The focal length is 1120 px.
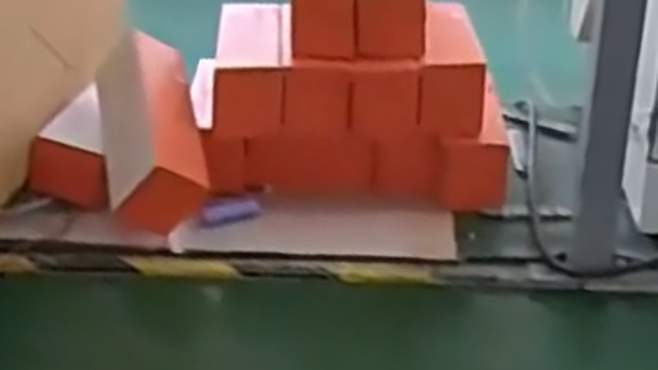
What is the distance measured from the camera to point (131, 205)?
91.2 cm

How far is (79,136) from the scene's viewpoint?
972mm

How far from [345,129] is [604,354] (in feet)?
0.910

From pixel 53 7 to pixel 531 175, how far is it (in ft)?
1.542

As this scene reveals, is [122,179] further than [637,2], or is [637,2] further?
[122,179]

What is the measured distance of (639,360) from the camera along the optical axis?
0.884 metres

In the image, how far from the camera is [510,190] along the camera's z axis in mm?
1020

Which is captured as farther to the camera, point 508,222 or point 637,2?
point 508,222

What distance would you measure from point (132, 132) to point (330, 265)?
20.8cm

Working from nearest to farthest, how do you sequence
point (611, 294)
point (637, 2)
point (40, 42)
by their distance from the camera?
1. point (637, 2)
2. point (611, 294)
3. point (40, 42)

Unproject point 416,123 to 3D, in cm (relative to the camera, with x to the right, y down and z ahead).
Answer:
(7.4, -5.3, 95.7)

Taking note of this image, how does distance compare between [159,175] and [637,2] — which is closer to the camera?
[637,2]

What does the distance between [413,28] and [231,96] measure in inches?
6.38

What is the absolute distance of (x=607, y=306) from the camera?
891mm

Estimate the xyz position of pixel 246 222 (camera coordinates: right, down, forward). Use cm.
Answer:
(-7.3, 3.3, 98.8)

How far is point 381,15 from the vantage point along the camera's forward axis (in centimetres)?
94.2

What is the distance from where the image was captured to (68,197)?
967 mm

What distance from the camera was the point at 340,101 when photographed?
0.942 meters

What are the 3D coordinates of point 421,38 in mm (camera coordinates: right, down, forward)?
(77, -122, 944)

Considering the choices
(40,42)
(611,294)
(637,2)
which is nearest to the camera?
(637,2)

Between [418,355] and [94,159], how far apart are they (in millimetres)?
321

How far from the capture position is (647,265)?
34.45 inches

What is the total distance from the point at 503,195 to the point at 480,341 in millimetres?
133
